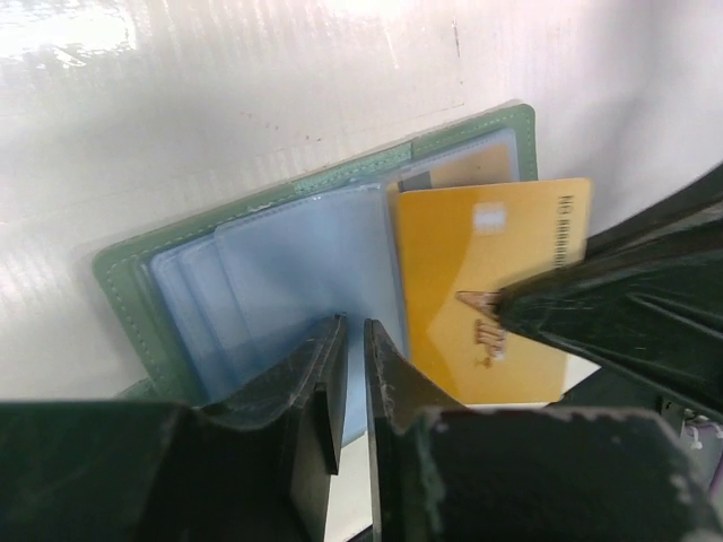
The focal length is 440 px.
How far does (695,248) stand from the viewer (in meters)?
0.12

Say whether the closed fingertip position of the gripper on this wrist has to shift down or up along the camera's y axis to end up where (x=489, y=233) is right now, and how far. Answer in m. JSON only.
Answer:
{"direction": "up", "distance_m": 0.030}

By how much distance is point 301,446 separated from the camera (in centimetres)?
8.2

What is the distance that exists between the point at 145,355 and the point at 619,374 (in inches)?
5.60

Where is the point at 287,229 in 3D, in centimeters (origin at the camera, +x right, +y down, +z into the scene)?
(-2.4, -1.4, 13.6)

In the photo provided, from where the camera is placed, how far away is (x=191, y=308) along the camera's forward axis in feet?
0.42

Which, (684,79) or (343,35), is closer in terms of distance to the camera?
(343,35)

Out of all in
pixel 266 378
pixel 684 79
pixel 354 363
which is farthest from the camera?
pixel 684 79

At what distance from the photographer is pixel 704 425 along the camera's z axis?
0.38 m

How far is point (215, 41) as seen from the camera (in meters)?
0.11

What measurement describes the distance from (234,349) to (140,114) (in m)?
0.07

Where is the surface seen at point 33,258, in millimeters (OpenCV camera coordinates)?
(-81, -4, 106)

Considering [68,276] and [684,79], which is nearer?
[68,276]

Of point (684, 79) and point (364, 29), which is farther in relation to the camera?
point (684, 79)

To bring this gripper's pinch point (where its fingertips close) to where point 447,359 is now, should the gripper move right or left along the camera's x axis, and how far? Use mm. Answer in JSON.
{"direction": "right", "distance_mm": 35}

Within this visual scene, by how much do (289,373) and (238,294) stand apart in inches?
1.90

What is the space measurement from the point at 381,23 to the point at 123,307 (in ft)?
0.37

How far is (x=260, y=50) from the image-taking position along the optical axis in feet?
0.39

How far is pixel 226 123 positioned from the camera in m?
0.12

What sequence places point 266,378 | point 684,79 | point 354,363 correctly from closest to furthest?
point 266,378 < point 354,363 < point 684,79

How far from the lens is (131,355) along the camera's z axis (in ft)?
0.41

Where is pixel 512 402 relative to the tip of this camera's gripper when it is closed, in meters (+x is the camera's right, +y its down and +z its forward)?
(0.059, 0.032, 0.016)

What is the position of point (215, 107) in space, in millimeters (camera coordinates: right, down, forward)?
(-40, -45, 118)

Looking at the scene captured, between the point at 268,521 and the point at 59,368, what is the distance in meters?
0.09

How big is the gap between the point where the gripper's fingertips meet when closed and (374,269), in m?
0.02

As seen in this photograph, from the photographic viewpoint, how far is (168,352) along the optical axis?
0.423ft

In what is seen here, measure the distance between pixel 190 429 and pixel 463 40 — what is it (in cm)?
15.4
